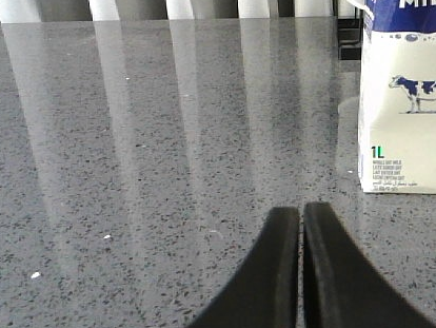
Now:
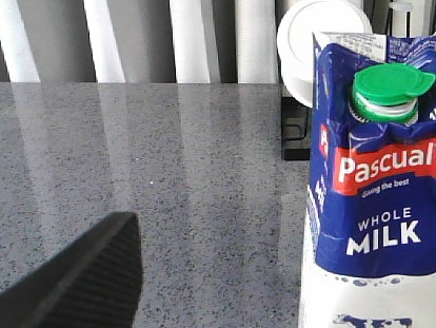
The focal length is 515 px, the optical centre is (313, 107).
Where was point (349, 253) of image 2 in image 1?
[401, 6]
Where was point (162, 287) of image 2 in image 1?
[238, 129]
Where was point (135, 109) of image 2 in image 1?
[204, 33]
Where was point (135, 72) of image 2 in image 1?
[202, 10]
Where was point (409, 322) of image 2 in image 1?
out of view
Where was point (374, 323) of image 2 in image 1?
[424, 86]
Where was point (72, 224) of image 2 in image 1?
[157, 97]
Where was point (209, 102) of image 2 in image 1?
[269, 28]
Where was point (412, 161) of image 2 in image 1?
out of view
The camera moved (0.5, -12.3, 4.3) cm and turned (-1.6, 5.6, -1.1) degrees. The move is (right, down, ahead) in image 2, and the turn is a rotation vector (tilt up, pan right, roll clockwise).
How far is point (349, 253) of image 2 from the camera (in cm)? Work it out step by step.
Match in image 1: (401, 6)
Lens distortion: small
With the camera's turn undone = (401, 6) rotated by (1.6, -5.6, 1.1) degrees = (352, -7)
Disparity in y = -7 - 253 = -260 px
Pixels from centre = -7 - 107 = -114 px
Depth = (focal length · move down - pixels from centre · move ahead) / disparity = (515 · (-12.3) - (-114) · 4.3) / (-260) = (-6334.5 - (-490.2)) / (-260) = -5844.3 / (-260) = 22.5 cm
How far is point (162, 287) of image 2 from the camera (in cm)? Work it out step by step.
Match in image 1: (238, 129)
Lens distortion: small
With the camera's turn undone = (238, 129) rotated by (1.6, -5.6, 1.1) degrees = (185, 113)
Disparity in y = 113 - 287 = -174 px
Pixels from centre = 113 - 107 = 6 px
Depth = (focal length · move down - pixels from centre · move ahead) / disparity = (515 · (-12.3) - 6 · 4.3) / (-174) = (-6334.5 - 25.8) / (-174) = -6360.3 / (-174) = 36.6 cm
